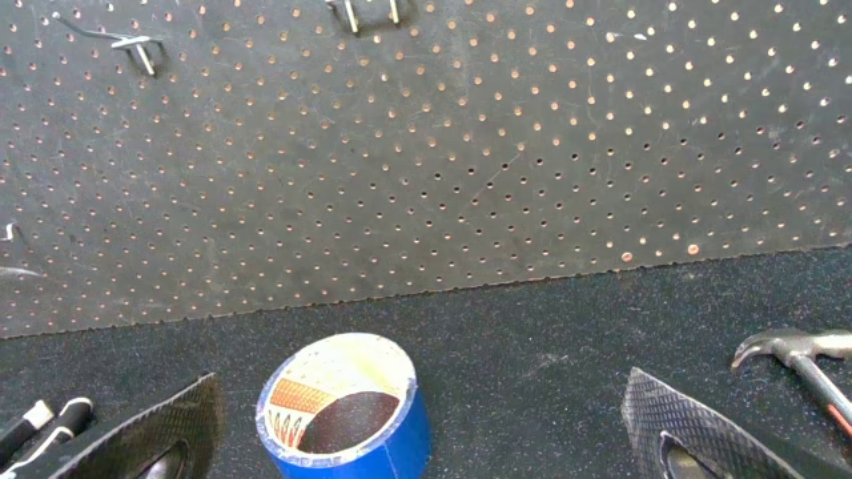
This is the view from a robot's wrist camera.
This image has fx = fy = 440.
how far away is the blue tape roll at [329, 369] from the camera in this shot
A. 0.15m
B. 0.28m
B
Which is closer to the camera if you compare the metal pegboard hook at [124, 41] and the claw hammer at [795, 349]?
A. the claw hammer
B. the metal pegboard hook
A
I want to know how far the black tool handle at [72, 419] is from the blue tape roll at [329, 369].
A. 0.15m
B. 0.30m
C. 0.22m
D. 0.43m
C
